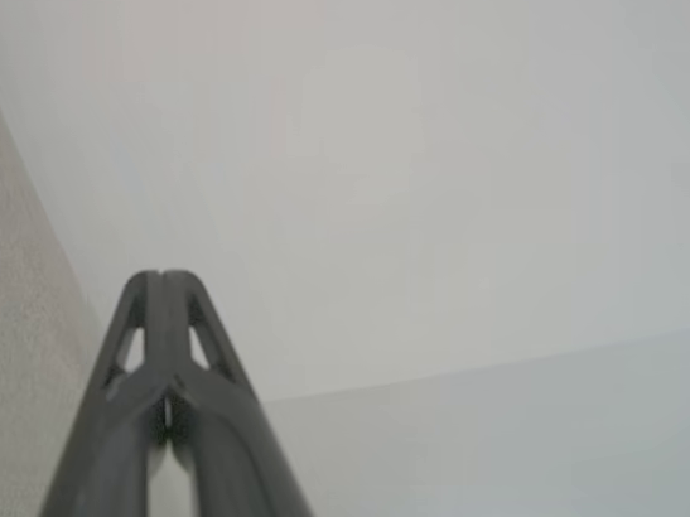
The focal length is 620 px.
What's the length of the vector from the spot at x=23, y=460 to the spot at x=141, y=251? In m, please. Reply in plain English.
The spot at x=141, y=251 lies at a distance from the spot at x=23, y=460 of about 0.410 m.

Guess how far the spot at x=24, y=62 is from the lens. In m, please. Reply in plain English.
The camera sees the spot at x=24, y=62 at a depth of 0.510 m.

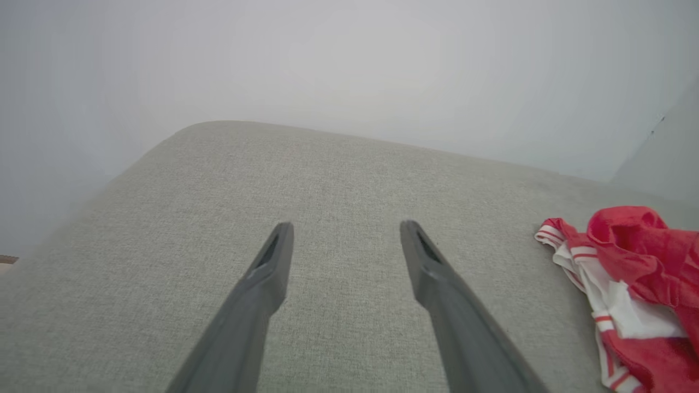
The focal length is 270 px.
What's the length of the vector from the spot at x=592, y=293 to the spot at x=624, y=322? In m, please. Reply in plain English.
The spot at x=624, y=322 lies at a distance from the spot at x=592, y=293 of about 0.029 m.

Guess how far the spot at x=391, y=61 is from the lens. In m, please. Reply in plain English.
The camera sees the spot at x=391, y=61 at a depth of 0.548 m.

